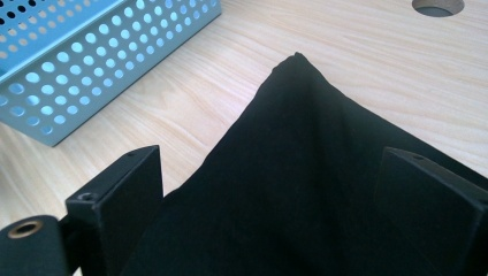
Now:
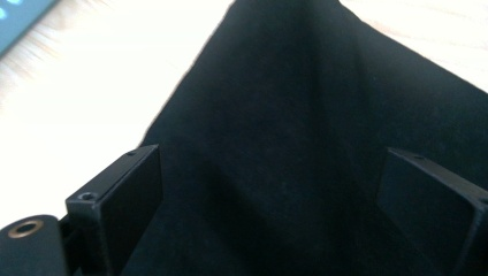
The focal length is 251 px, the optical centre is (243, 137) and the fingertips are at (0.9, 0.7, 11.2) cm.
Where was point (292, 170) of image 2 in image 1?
[302, 179]
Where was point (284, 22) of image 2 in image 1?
[296, 95]
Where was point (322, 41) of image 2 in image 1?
[320, 107]
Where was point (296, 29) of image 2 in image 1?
[304, 98]
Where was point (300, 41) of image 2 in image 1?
[306, 105]
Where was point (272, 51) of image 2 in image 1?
[289, 110]
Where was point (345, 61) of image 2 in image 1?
[335, 118]
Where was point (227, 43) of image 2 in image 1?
[262, 105]
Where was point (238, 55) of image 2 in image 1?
[269, 112]
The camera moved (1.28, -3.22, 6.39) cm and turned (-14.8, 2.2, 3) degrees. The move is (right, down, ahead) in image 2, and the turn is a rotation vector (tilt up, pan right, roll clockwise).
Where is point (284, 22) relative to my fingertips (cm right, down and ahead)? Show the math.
In image 1: (296, 95)
Lens distortion: small
Corrected for the turn = (296, 95) rotated by (14.8, -2.2, -3) degrees = (286, 22)
Shift in x = 286 - 284 = 2 px, too small to triangulate
Depth by eye: about 12.7 cm
Right of the camera = (x - centre x) * depth / focal length = (284 - 243) * 12.7 / 251 = 2.1 cm
Down from the camera = (y - centre y) * depth / focal length = (22 - 137) * 12.7 / 251 = -5.8 cm
From the fingertips = (right, down, depth) - fingertips = (2.1, -5.8, 12.7) - (0.9, 0.7, 11.2) = (1.2, -6.5, 1.5) cm
If I closed now, would that point be between the fingertips? no
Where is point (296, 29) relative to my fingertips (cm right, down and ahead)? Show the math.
In image 1: (304, 98)
Lens distortion: small
Corrected for the turn = (304, 98) rotated by (14.8, -2.2, -3) degrees = (294, 25)
Shift in y = 25 - 29 = -4 px, too small to triangulate
Depth by eye: about 12.7 cm
Right of the camera = (x - centre x) * depth / focal length = (296 - 243) * 12.7 / 251 = 2.7 cm
Down from the camera = (y - centre y) * depth / focal length = (29 - 137) * 12.7 / 251 = -5.5 cm
From the fingertips = (right, down, depth) - fingertips = (2.7, -5.5, 12.7) - (0.9, 0.7, 11.2) = (1.8, -6.2, 1.5) cm
If I closed now, would that point be between the fingertips? no
